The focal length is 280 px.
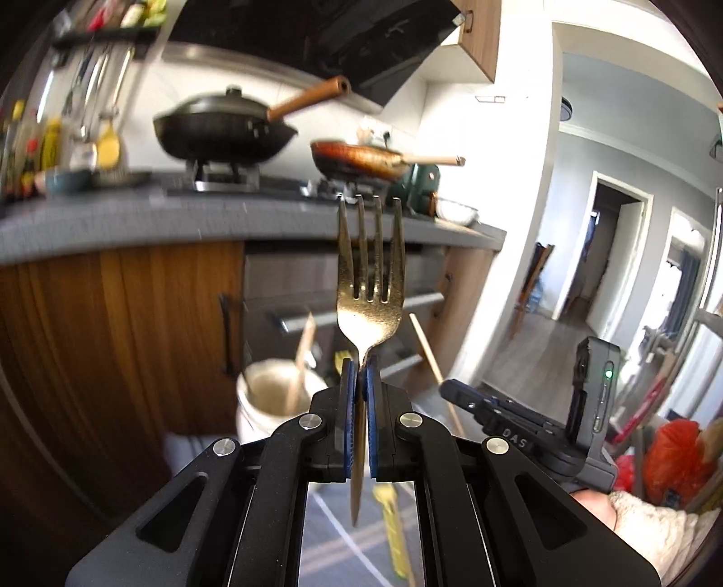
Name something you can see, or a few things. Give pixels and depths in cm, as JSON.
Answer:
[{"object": "brown pan", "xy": [362, 159], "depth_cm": 67.4}, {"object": "white holder", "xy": [274, 397], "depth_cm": 26.0}, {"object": "lidded black wok", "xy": [221, 130], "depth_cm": 39.1}, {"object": "grey counter", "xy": [135, 222], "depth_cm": 22.9}, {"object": "gold fork", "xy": [369, 316], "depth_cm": 12.4}]

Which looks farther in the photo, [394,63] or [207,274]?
[394,63]

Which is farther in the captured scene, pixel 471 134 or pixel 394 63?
pixel 471 134

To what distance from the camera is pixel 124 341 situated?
0.282 m

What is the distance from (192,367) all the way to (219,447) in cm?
39.6

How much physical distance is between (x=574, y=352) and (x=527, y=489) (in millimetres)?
3018

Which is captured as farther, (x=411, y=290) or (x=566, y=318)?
(x=566, y=318)

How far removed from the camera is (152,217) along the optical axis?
24.1 cm

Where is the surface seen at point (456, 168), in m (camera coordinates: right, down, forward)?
(0.441, -0.602, 1.139)

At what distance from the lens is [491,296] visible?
111.9 centimetres

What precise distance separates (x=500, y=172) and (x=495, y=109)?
32.0 centimetres

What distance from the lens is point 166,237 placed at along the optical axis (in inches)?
10.38

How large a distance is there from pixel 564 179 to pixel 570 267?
111.0 centimetres

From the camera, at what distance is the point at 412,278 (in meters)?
0.704

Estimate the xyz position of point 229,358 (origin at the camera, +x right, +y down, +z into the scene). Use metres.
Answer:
(-0.213, 0.097, 0.406)

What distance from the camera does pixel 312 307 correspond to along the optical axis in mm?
513

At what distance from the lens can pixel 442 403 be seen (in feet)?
4.034

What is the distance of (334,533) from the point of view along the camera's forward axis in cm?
22.8
